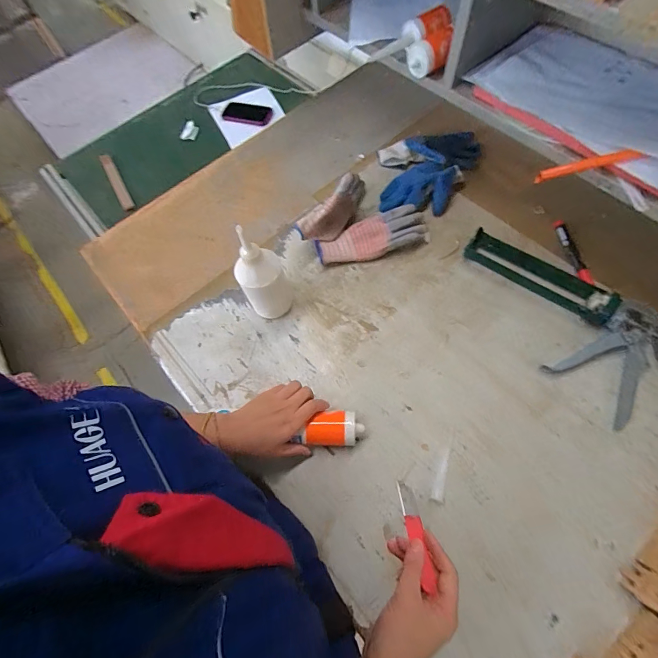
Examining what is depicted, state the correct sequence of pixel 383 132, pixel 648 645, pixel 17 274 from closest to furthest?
1. pixel 648 645
2. pixel 383 132
3. pixel 17 274

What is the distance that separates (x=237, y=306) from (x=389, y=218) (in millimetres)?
319

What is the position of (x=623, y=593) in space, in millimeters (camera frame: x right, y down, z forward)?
(355, 319, 437)

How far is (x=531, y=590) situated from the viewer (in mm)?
455

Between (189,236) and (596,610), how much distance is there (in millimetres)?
844

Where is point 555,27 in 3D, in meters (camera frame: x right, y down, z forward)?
(0.363, -0.482, 0.581)

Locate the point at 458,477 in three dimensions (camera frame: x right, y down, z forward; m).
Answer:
(0.181, 0.208, 0.509)

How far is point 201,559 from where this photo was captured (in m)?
0.220

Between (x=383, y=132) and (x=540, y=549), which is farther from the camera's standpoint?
(x=383, y=132)

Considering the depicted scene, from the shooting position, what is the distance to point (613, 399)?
533 mm

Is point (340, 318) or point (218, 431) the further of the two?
point (340, 318)

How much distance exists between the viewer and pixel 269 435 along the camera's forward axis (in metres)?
0.472

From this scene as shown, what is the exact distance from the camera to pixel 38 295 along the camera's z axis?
2.245 metres

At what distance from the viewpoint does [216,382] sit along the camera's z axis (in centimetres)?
59.7

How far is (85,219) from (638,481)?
1.594m

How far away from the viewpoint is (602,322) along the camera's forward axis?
0.551 meters

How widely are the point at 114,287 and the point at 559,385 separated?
79.5 cm

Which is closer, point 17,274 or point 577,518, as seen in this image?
point 577,518

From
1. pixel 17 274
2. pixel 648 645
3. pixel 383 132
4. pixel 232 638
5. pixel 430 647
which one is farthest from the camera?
pixel 17 274

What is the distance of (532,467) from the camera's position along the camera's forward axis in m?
0.506

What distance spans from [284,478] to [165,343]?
31.4 centimetres

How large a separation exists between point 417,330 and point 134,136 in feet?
3.971

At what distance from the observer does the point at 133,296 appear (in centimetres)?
68.5
